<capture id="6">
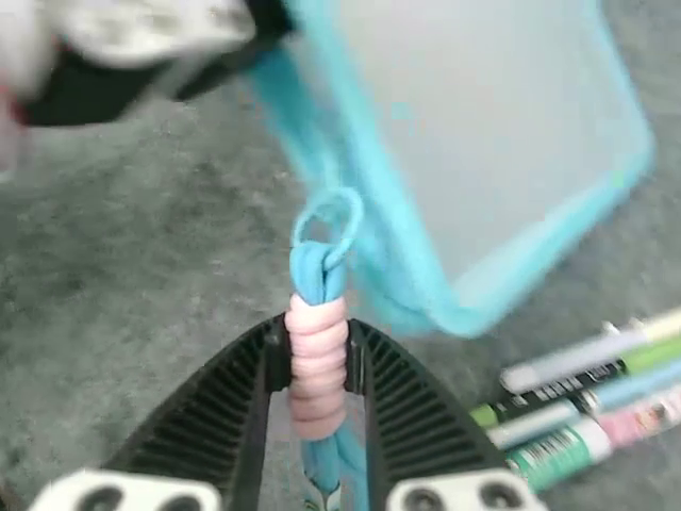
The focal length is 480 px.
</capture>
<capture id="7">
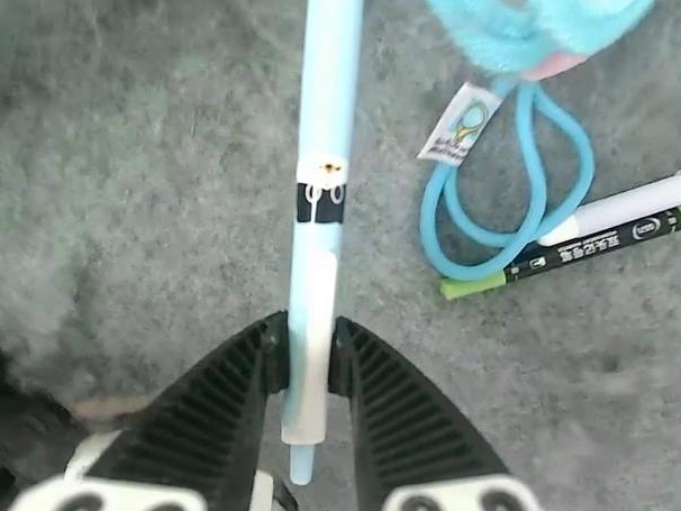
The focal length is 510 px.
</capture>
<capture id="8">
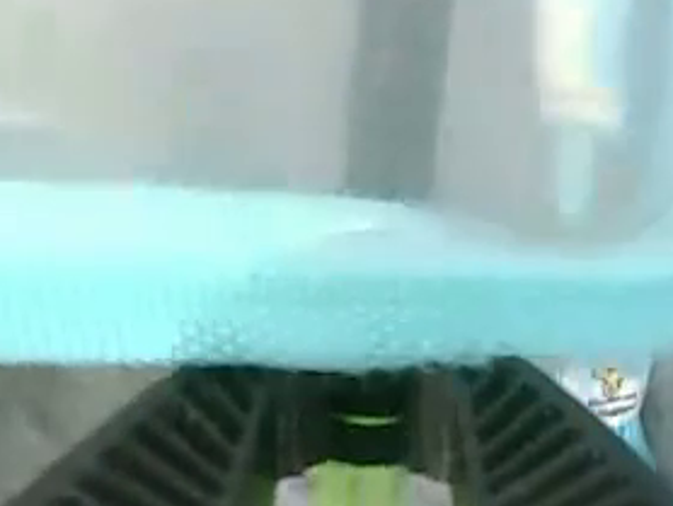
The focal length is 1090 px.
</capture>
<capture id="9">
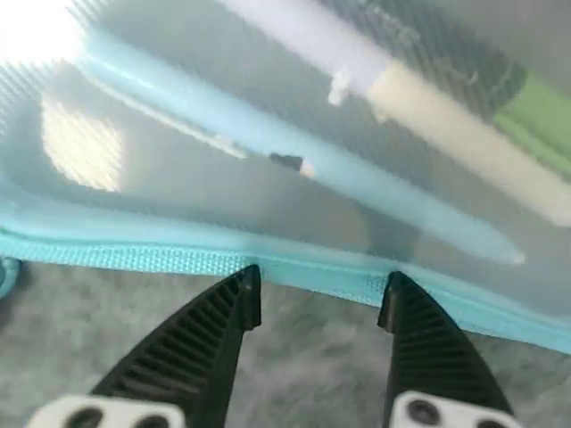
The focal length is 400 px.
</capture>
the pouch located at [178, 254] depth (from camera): 12.6 cm
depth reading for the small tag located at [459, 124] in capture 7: 19.1 cm
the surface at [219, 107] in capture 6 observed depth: 23.9 cm
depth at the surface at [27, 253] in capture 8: 11.7 cm
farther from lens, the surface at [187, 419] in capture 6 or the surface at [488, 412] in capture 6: the surface at [488, 412] in capture 6
